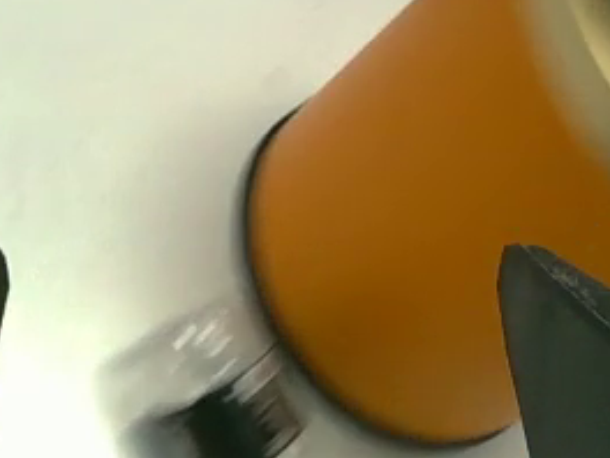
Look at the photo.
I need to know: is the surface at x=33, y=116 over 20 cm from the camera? yep
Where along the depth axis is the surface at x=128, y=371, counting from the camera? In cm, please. The surface at x=128, y=371 sits about 44.8 cm away.
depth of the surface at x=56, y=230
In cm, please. I'd estimate 45.6 cm.
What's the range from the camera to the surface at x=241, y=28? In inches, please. Maybe 22.2 in.
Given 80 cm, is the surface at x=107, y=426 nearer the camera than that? yep
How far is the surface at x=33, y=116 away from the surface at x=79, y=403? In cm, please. About 15.1 cm.
